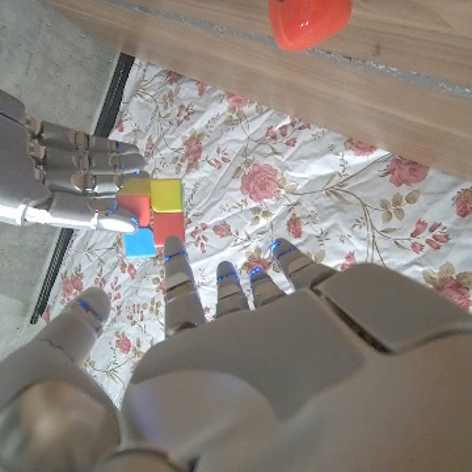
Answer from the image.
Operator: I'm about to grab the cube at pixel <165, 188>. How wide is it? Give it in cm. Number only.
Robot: 2.5
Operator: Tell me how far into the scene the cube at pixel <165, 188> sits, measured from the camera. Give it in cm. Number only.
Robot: 23.4
